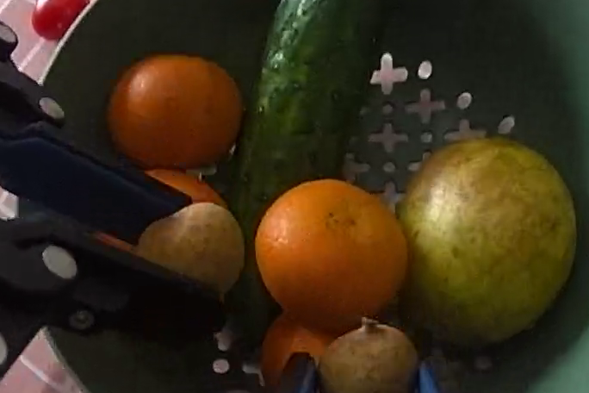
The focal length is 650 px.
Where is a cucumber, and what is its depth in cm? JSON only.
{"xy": [328, 21], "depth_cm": 19.4}
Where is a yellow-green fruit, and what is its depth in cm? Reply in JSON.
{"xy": [486, 215], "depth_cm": 18.2}
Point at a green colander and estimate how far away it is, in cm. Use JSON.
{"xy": [496, 40], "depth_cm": 23.2}
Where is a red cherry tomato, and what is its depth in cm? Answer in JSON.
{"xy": [60, 5], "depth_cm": 25.9}
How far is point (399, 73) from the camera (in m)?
0.263
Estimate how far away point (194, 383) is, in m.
0.185
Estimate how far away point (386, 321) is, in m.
0.198
